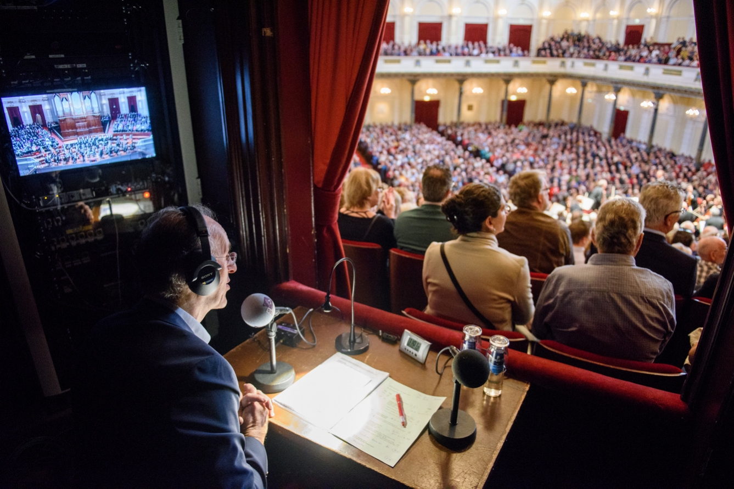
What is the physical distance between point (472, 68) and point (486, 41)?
277cm

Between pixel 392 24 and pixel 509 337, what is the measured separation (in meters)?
19.4

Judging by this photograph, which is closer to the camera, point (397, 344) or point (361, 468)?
point (361, 468)

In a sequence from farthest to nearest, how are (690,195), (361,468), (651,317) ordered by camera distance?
(690,195), (651,317), (361,468)

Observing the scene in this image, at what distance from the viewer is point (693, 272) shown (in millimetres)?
2240

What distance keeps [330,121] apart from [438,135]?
17.0 m

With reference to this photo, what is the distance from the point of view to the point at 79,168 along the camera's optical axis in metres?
2.21

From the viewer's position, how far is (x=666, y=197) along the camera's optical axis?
2.35 meters

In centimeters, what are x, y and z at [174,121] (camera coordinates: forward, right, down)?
(246, -101, -65)

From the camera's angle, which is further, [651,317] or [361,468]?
[651,317]

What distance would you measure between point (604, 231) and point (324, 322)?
1.23m

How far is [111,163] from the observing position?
90.5 inches

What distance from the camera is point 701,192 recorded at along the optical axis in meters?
9.68

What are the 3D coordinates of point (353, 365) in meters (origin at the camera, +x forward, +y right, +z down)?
(1.77, -0.05, 0.46)

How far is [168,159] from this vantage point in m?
2.50

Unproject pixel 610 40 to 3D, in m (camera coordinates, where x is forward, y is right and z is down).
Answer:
(19.11, 9.97, -8.37)

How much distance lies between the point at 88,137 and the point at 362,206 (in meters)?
1.53

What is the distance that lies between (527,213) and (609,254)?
0.89 meters

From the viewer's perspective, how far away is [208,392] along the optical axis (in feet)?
3.63

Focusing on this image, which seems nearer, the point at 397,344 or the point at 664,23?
the point at 397,344

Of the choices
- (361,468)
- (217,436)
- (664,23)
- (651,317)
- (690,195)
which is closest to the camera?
(217,436)

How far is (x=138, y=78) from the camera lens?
2.31 meters

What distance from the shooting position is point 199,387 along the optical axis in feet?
3.58
